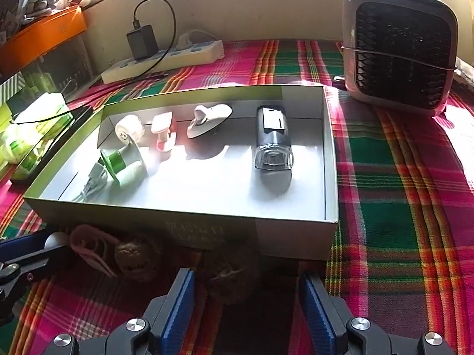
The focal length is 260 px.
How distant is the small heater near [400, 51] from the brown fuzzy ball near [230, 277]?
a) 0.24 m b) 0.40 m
a
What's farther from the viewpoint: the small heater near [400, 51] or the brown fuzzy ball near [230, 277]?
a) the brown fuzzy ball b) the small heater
b
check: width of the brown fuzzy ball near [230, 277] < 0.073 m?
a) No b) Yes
b
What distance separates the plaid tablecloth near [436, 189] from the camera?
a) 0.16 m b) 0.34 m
a
